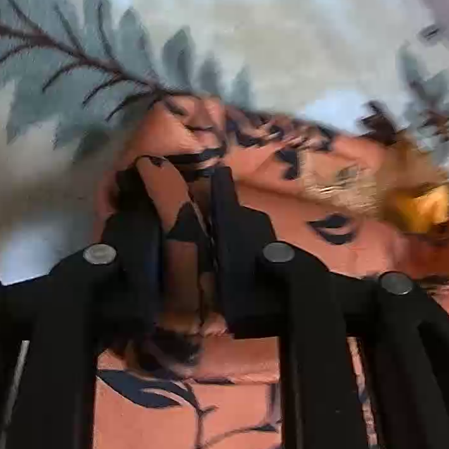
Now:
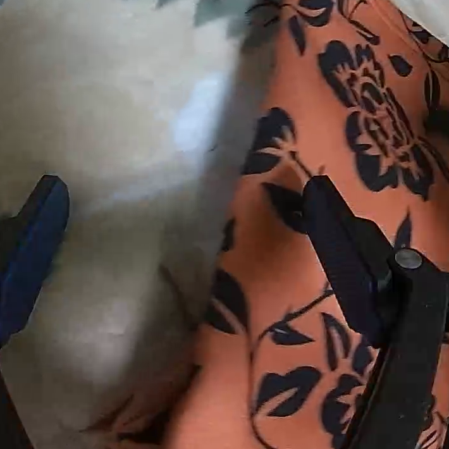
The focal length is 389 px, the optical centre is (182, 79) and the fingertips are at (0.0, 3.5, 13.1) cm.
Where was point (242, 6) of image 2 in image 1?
[78, 94]
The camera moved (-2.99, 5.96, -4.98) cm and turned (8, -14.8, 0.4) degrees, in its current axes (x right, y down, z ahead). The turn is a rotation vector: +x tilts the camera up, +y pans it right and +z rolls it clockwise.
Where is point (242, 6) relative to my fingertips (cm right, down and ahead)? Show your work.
Match in image 1: (78, 94)
Lens distortion: small
Without the rotation = (78, 94) rotated by (-8, 14.8, -0.4) degrees = (181, 148)
Shift in y = 148 - 6 = 142 px
Pixels from centre = 148 - 79 = 69 px
Depth = (focal length * move down - pixels from centre * move ahead) / shift = (389 * 5.96 - 69 * (-4.98)) / 142 = (2318.44 - (-343.62)) / 142 = 2662.06 / 142 = 18.7 cm
Right of the camera = (x - centre x) * depth / focal length = (242 - 182) * 18.7 / 389 = 2.9 cm
Down from the camera = (y - centre y) * depth / focal length = (6 - 79) * 18.7 / 389 = -3.5 cm
From the fingertips = (right, down, depth) - fingertips = (2.9, -3.5, 18.7) - (0.0, 3.5, 13.1) = (2.9, -7.0, 5.6) cm
If I closed now, would that point be between the fingertips? no
